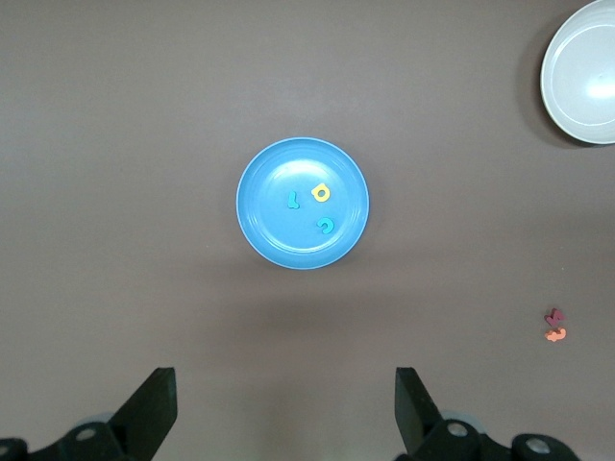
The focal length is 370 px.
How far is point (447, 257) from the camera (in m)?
0.59
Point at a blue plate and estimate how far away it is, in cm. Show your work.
Position in the image: (278, 230)
Opposite edges: (235, 203), (369, 203)
Size in the image = 369 - 235 = 134 px
Actual size: about 19.9 cm
Distance from the camera = focal length * actual size / size in the image = 370 * 19.9 / 134 = 54.9 cm
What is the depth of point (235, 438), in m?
0.65
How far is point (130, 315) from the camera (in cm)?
60.9
